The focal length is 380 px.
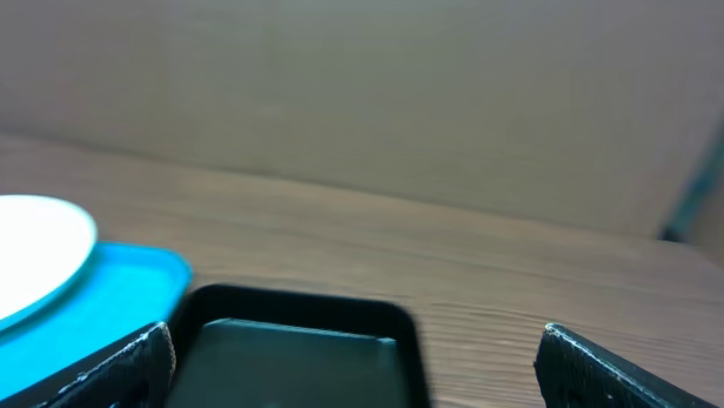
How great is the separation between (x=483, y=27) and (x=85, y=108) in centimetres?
62.4

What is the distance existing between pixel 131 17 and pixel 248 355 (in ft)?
1.683

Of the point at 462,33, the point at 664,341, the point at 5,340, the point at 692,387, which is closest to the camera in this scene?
the point at 5,340

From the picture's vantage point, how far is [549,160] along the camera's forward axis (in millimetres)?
595

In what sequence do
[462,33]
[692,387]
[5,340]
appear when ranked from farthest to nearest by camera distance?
[462,33] > [692,387] > [5,340]

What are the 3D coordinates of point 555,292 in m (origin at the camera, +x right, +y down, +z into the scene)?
(0.231, 0.105, 0.458)

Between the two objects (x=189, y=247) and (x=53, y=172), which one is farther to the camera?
(x=53, y=172)

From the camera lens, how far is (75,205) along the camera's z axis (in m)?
0.466

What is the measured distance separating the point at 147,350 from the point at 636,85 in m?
0.661

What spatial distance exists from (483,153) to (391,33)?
0.226 meters

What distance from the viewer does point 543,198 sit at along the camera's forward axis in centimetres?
62.4

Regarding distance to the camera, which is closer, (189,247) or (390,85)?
(189,247)

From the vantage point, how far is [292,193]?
1.932ft

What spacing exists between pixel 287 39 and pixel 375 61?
0.424 feet

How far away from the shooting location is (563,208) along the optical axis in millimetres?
629

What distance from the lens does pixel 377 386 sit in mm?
294

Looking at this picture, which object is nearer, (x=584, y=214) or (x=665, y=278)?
(x=665, y=278)

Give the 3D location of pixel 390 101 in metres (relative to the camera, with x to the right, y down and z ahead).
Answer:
(0.043, -0.152, 0.570)

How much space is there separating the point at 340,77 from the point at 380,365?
1.328ft

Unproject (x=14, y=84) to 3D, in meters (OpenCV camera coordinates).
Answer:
(-0.557, -0.192, 0.592)

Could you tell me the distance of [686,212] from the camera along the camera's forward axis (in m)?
0.619

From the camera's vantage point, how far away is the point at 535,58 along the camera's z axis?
0.533 m

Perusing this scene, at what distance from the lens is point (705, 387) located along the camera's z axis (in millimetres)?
355
